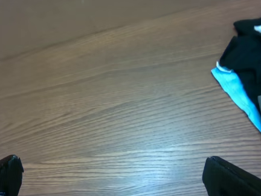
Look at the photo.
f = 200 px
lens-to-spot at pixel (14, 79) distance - 60.4 cm
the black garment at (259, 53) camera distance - 42.4 cm
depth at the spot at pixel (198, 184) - 39.6 cm
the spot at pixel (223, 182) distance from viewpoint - 8.4 cm
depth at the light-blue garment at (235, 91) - 45.2 cm
